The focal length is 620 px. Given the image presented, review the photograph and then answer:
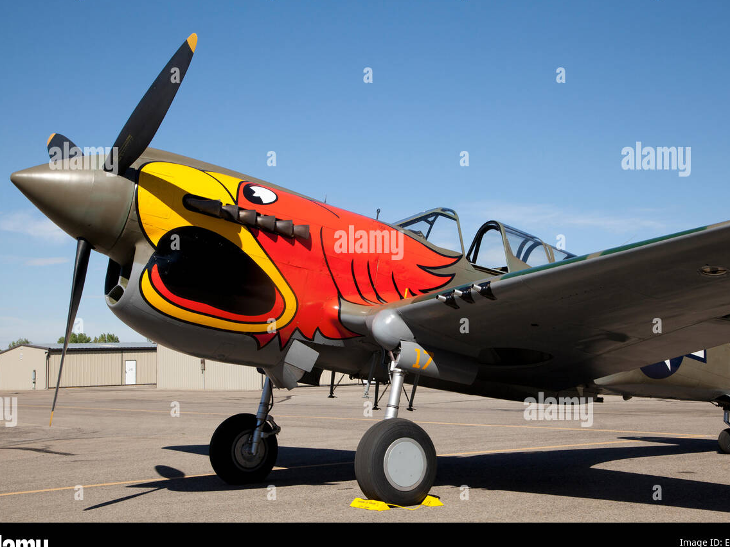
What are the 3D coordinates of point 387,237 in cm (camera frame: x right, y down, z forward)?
(26, -41, 713)

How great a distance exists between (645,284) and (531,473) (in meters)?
4.20

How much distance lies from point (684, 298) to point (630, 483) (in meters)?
3.15

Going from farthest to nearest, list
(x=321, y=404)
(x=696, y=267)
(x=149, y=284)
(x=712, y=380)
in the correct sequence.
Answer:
1. (x=321, y=404)
2. (x=712, y=380)
3. (x=149, y=284)
4. (x=696, y=267)

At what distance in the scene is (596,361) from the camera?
703cm

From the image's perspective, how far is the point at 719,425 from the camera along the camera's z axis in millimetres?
15207

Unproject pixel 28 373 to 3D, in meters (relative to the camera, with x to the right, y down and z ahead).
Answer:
(-31.55, 9.38, 58.30)

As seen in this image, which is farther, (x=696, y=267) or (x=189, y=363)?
(x=189, y=363)

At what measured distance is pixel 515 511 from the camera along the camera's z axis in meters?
5.72

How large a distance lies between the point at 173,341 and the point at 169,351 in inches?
1874

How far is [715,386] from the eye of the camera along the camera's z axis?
30.5 feet

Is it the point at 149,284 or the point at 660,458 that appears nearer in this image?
the point at 149,284

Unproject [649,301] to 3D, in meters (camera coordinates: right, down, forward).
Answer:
(2.47, 0.24, 5.36)

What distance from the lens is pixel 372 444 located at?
558 cm

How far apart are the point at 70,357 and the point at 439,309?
191 feet

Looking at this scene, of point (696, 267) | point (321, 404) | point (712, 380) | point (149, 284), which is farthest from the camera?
point (321, 404)

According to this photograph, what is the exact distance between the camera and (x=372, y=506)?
18.3ft

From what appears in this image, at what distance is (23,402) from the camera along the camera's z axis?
3309cm

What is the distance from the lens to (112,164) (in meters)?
5.67

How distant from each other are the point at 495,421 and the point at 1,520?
45.4 feet

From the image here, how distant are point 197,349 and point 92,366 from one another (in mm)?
56571

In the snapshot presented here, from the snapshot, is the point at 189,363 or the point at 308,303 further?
the point at 189,363

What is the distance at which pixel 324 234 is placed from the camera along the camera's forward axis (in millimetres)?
6565
